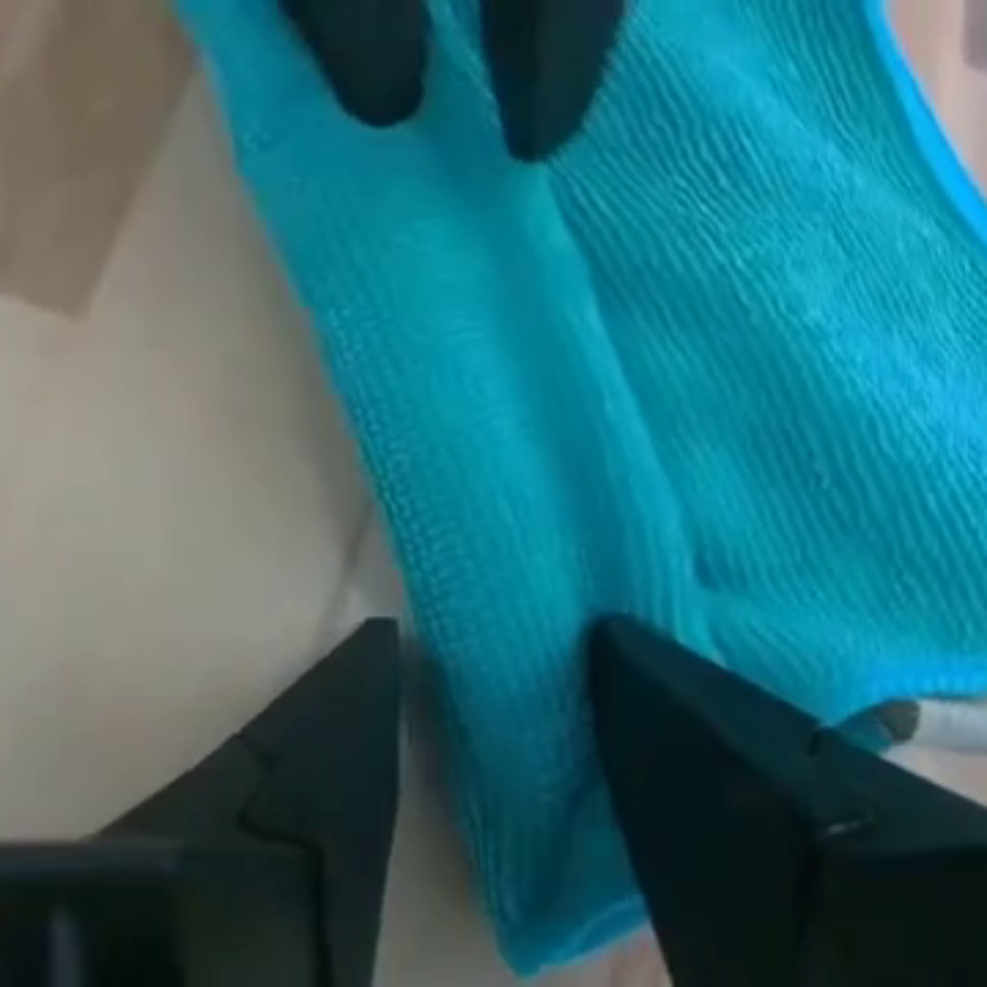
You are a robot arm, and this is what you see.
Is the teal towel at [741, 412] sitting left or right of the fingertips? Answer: Right, I think.
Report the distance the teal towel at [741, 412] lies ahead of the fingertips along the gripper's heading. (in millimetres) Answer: About 19 mm, forward only.
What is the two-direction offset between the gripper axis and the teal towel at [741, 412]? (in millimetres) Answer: Move the gripper 33 mm to the right and 25 mm up.
